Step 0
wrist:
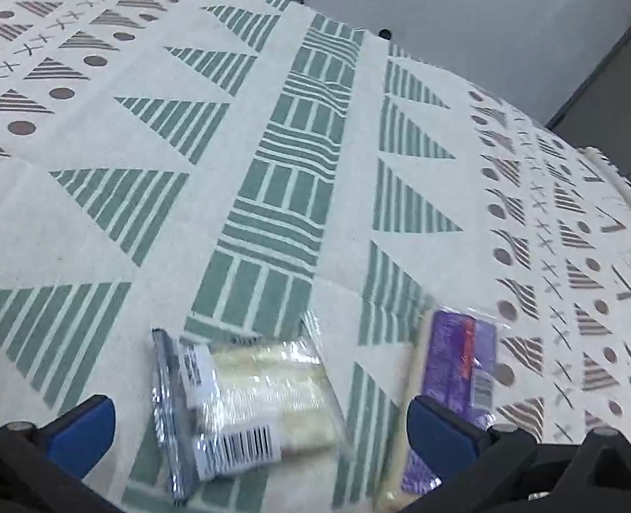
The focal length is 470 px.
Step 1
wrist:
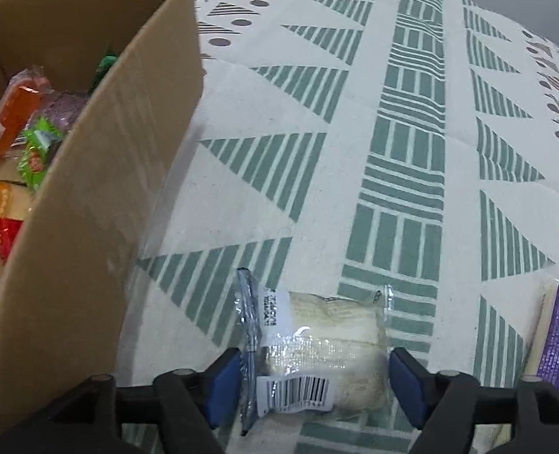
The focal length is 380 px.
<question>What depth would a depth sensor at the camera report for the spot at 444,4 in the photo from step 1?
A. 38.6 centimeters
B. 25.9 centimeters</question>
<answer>A</answer>
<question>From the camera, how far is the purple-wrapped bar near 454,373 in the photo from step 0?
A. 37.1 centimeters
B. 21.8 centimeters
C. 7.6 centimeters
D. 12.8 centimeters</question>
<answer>B</answer>
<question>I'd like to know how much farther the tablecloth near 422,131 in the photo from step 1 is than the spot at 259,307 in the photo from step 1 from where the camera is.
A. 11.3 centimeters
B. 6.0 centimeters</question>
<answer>A</answer>
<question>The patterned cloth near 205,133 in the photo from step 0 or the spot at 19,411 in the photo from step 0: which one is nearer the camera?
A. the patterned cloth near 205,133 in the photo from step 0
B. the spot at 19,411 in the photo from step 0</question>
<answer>B</answer>
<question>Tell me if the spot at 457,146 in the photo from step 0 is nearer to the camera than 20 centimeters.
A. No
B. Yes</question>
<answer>A</answer>
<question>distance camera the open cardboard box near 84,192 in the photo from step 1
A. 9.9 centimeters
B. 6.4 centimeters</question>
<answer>A</answer>
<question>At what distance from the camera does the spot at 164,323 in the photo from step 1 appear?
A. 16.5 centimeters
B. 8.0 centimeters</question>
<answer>A</answer>
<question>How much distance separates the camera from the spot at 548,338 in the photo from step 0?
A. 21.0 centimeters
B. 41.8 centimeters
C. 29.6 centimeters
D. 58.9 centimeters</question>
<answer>C</answer>
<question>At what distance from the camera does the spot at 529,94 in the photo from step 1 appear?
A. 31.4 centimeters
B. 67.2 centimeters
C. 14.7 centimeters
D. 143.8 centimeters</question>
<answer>A</answer>
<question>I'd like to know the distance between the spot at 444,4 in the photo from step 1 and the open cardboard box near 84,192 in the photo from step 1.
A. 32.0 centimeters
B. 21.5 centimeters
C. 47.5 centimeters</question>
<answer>C</answer>
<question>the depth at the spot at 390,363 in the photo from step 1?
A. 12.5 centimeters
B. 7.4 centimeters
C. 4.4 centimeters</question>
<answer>A</answer>
